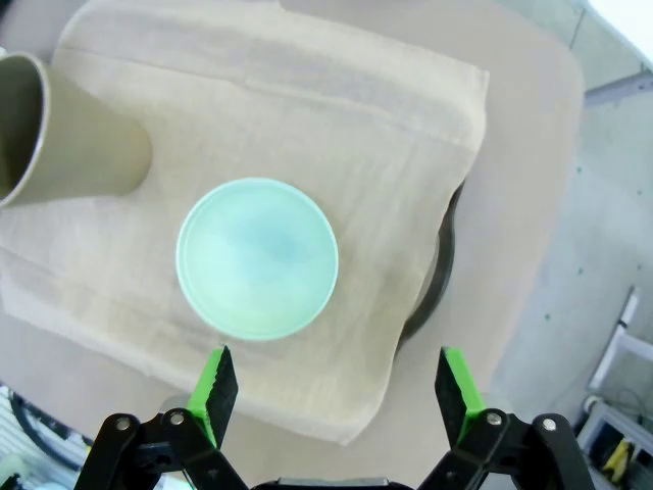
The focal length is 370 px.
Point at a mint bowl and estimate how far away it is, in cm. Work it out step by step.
Pixel: (255, 256)
Edges: (176, 259), (338, 259)
Size in pixels = 338 - 176 = 162 px
Actual size ≈ 11.4 cm
Distance from the camera = focal length × actual size / size in pixels = 370 × 11.4 / 162 = 26.0 cm
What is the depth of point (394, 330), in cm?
30.3
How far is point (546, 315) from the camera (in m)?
1.268
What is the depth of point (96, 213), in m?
0.290
